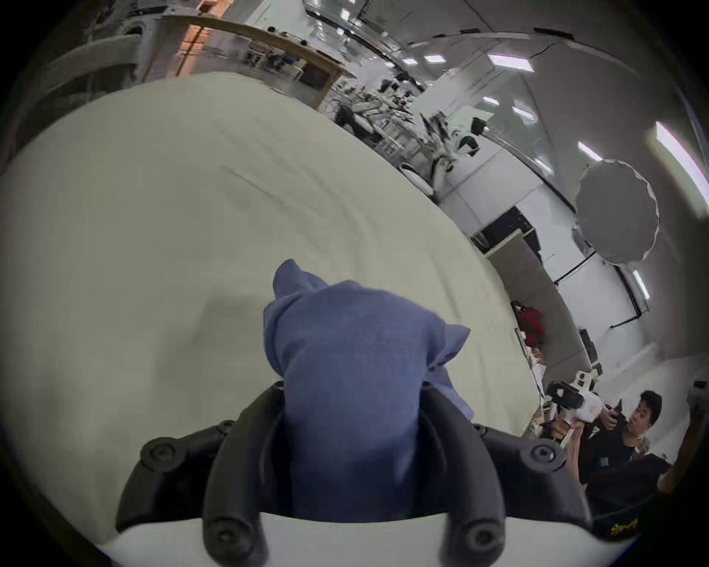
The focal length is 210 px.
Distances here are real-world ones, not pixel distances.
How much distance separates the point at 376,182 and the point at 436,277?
0.987 feet

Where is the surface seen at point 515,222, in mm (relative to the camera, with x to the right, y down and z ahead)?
(3499, -1338, 3571)

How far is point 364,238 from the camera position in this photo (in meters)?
0.299

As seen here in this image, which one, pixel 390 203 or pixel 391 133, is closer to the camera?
pixel 390 203

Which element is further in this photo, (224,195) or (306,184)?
(306,184)

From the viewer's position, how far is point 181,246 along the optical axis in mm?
124

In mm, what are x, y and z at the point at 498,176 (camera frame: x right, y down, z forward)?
(2264, -1696, 2515)

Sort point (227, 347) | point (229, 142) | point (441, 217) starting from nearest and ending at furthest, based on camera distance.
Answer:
point (227, 347), point (229, 142), point (441, 217)

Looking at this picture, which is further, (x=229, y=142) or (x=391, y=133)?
(x=391, y=133)

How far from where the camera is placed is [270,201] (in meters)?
0.213

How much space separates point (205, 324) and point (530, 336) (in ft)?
4.618

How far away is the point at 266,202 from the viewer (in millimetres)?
209

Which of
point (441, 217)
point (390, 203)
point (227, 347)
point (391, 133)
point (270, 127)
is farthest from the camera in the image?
point (391, 133)

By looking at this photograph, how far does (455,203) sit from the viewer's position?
3.138m

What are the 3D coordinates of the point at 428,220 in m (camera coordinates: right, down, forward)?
(0.248, -0.216, 0.663)

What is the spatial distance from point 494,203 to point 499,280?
6.773ft

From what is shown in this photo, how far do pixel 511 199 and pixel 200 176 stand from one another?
344.3 centimetres

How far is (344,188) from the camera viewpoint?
1.179 ft

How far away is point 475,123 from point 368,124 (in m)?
1.790

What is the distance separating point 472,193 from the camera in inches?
113.56

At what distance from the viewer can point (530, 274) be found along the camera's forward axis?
1124mm

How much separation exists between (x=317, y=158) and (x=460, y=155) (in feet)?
8.205

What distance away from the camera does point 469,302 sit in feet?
1.582
